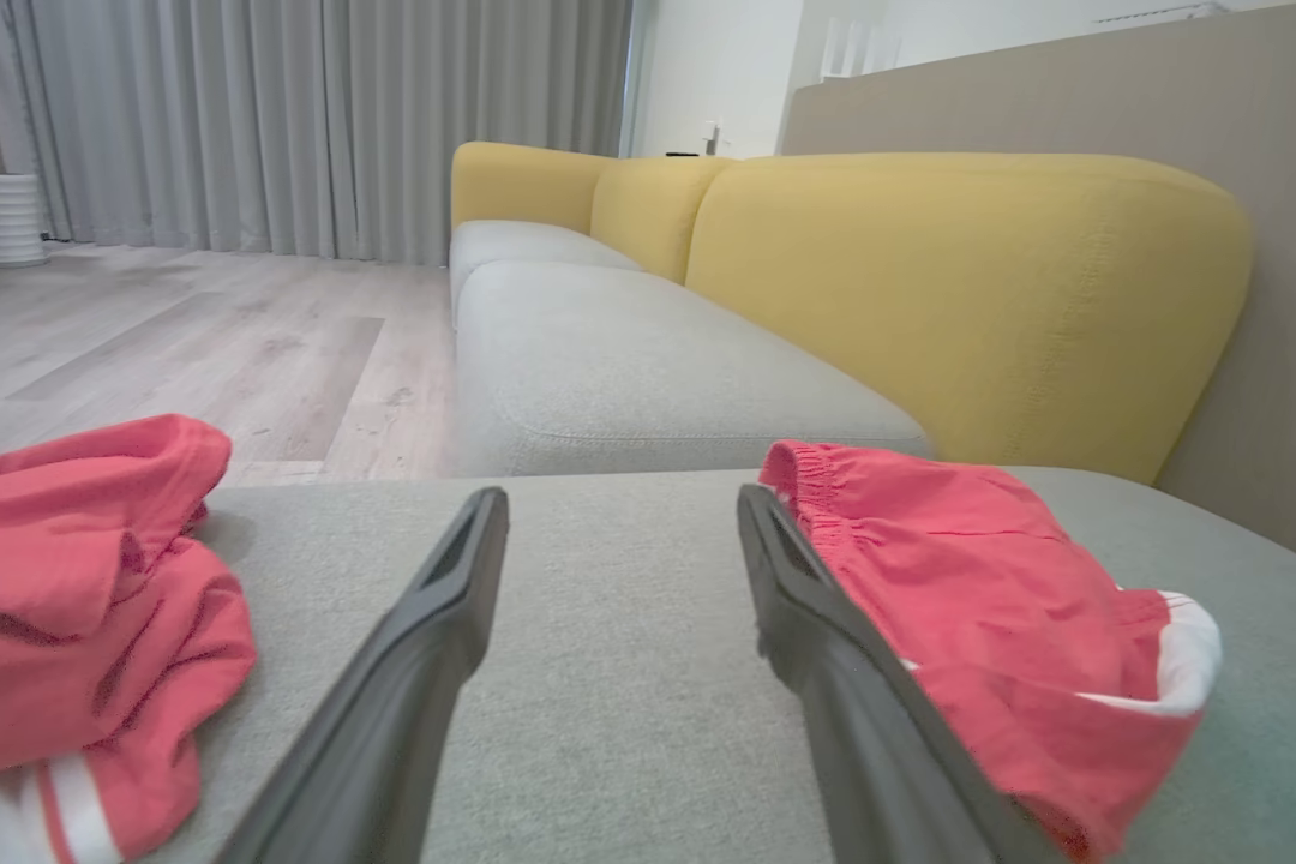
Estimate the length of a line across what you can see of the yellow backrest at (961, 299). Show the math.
Actual size ≈ 108.2 cm
Endpoints: (688, 269), (1230, 330)
Size in the image = sqrt((1230 - 688)^2 + (330 - 269)^2) = 545 px
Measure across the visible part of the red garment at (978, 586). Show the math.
Actual size ≈ 19.1 cm
Endpoints: (826, 444), (1171, 765)
Size in the image = sqrt((1171 - 826)^2 + (765 - 444)^2) = 471 px
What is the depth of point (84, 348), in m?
1.526
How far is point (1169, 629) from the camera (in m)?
0.238
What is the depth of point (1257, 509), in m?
0.685
